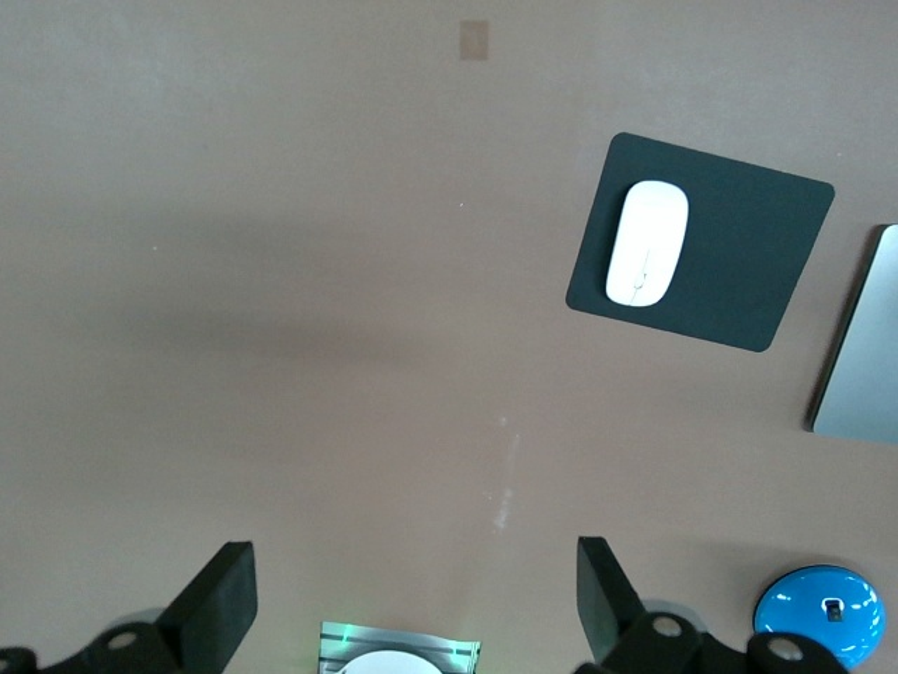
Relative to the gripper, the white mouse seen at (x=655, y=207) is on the right.
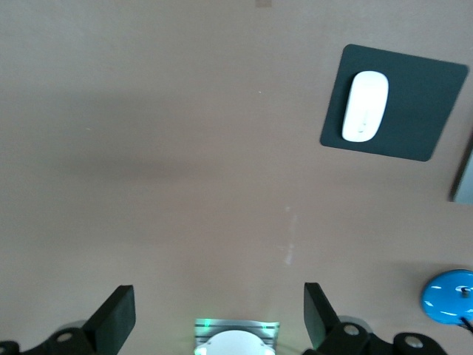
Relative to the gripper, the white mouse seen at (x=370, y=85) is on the right.
